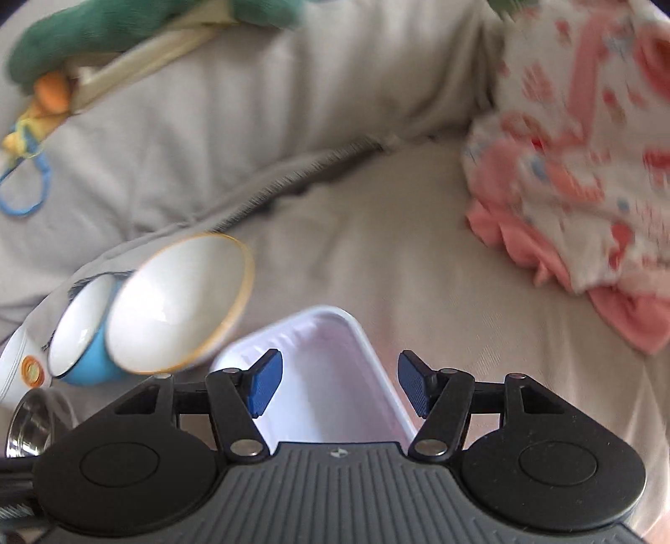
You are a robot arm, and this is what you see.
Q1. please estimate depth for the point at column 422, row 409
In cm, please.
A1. The depth is 9.4 centimetres.

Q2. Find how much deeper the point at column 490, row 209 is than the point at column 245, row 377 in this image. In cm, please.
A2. Just about 20.0 centimetres.

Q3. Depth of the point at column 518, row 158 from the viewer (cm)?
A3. 25.9 centimetres.

